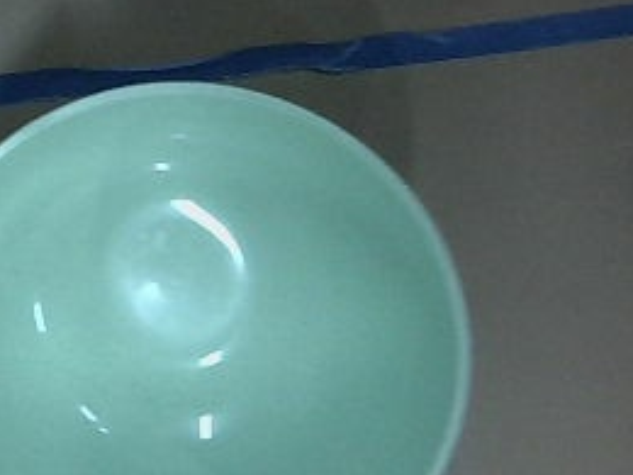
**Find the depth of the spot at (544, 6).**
35.8 cm.

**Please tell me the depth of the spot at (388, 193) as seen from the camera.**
29.5 cm.

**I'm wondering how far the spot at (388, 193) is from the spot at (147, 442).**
12.0 cm.

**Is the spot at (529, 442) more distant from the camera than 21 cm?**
Yes.

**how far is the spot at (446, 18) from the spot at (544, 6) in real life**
3.0 cm.

